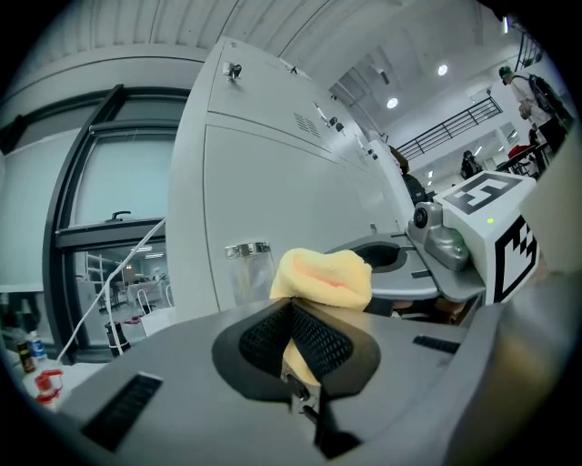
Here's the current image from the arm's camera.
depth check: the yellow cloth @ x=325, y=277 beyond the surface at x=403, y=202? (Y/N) N.
